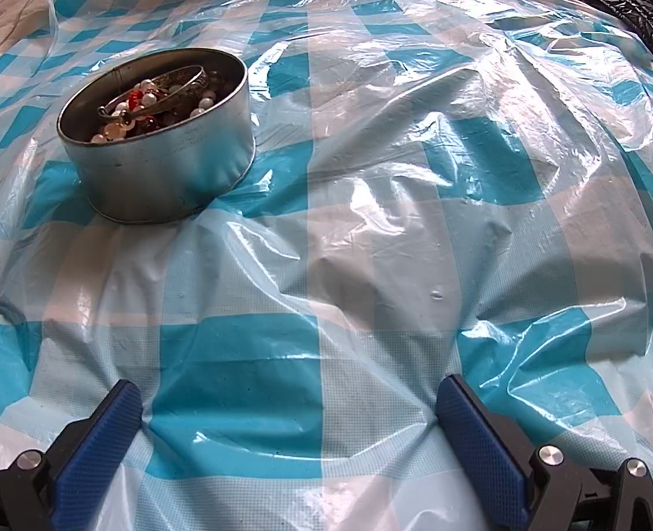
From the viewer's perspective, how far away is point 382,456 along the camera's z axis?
0.281 feet

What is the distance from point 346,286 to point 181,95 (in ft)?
0.393

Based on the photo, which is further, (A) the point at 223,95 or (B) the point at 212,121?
(A) the point at 223,95

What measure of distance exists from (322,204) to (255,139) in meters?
0.064

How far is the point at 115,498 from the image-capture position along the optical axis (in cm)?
6.9

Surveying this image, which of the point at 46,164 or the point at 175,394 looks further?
the point at 46,164

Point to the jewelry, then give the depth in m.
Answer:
(154, 104), 0.140 m

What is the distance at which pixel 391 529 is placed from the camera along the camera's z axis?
6.8cm

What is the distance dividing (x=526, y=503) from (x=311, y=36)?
12.49 inches

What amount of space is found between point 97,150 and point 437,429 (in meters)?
0.155

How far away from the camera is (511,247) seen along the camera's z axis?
0.437 ft

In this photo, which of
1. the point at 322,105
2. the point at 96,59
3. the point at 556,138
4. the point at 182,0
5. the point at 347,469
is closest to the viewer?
the point at 347,469

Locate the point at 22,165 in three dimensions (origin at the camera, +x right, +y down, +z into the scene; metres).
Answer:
(-0.195, -0.070, 0.163)

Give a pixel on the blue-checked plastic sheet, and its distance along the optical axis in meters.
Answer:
[403, 244], 0.133 meters

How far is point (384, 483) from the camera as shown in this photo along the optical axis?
0.079 m

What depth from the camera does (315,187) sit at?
154 millimetres

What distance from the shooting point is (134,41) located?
0.361 m

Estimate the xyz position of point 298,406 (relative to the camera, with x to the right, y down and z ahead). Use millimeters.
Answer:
(-7, 39, 94)

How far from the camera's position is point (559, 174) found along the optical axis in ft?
0.459
